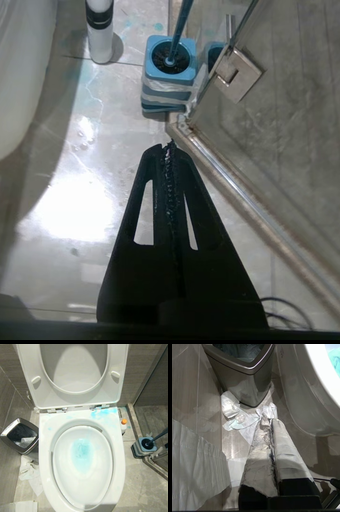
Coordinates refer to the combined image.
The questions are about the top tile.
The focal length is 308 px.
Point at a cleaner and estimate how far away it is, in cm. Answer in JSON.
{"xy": [99, 33], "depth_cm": 66.8}
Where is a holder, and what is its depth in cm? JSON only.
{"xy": [168, 79], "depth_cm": 59.8}
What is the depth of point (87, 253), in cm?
64.9
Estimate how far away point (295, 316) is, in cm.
63.7
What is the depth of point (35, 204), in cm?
66.8
